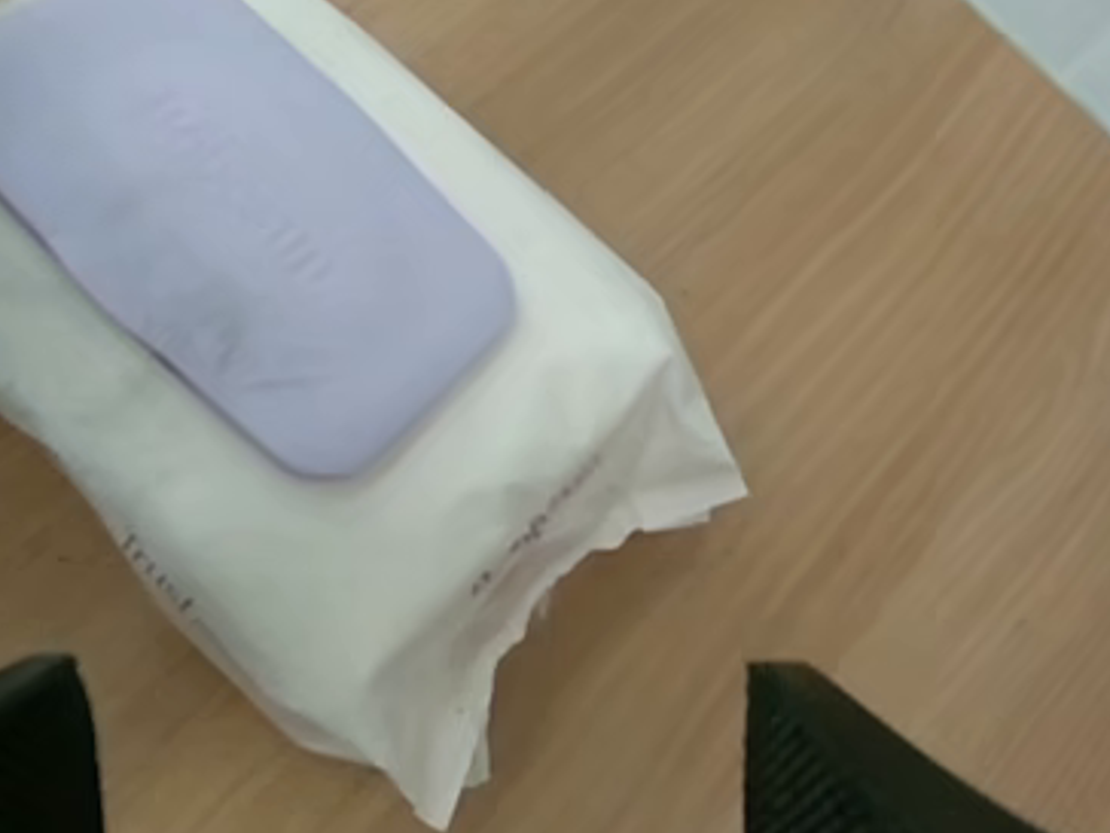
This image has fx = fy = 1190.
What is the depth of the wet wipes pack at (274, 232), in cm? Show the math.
True size ≈ 11.1 cm
Opposite edges: (53, 454), (422, 85)
Size in pixels = √((422 - 53)² + (454 - 85)²) = 522 px
Distance = focal length · true size / size in pixels = 1190 · 11.1 / 522 = 25.3 cm
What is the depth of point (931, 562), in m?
0.33
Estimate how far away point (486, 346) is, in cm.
24.0
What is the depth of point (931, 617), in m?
0.33
